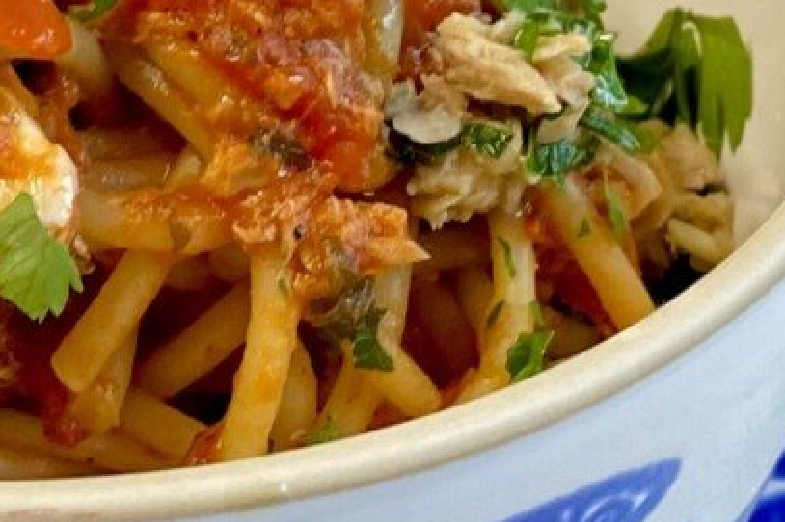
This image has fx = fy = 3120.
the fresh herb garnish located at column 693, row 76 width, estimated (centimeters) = 1.6
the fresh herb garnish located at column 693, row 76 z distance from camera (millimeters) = 389
